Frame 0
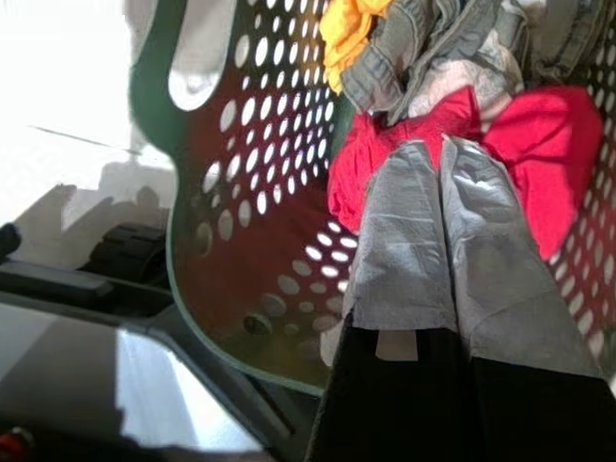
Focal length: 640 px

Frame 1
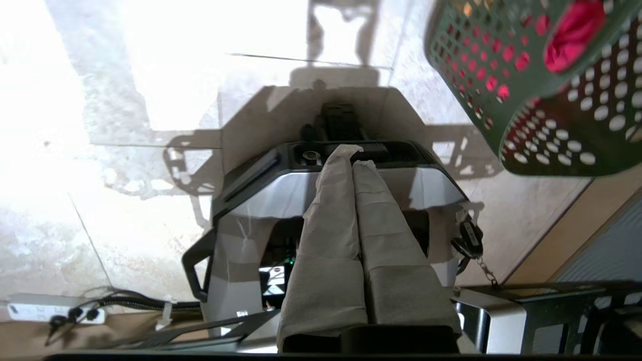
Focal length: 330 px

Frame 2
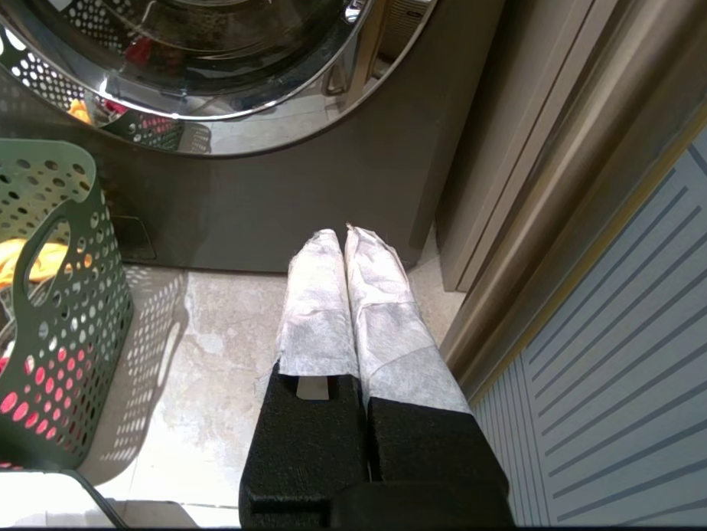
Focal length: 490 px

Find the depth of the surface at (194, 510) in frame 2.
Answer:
Approx. 26.0 inches
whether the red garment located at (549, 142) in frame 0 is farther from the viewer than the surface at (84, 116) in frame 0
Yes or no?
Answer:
No
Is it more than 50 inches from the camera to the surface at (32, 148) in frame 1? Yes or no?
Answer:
No
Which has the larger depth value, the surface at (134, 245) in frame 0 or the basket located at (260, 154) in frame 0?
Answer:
The surface at (134, 245) in frame 0
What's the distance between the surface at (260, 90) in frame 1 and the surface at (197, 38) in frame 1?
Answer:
Approx. 5.6 inches
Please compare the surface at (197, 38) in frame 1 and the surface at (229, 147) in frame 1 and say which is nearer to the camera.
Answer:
The surface at (197, 38) in frame 1
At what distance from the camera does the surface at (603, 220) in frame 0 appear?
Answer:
Approx. 16.2 inches
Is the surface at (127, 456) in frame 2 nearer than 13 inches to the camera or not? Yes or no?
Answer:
No
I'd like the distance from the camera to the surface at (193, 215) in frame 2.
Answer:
Approx. 29.4 inches
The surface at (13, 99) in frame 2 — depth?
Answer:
Approx. 22.6 inches
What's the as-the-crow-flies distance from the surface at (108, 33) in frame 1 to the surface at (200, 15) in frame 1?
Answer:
Approx. 6.1 inches
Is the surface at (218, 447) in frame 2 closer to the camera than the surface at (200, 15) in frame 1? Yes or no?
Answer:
No
